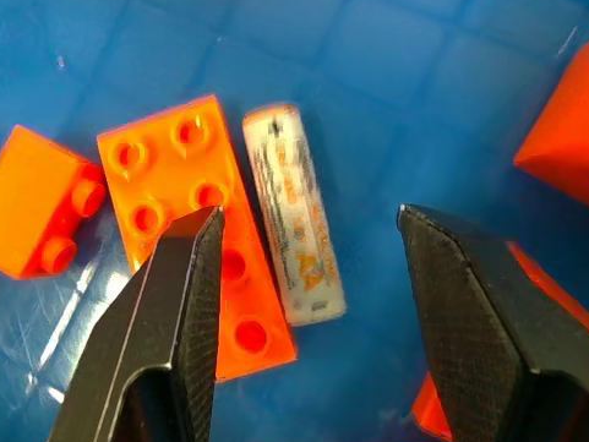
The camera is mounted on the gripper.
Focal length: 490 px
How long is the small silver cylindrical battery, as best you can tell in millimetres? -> 51 mm
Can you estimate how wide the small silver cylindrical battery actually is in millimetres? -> 14 mm
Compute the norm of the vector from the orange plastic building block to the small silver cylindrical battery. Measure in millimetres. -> 29 mm
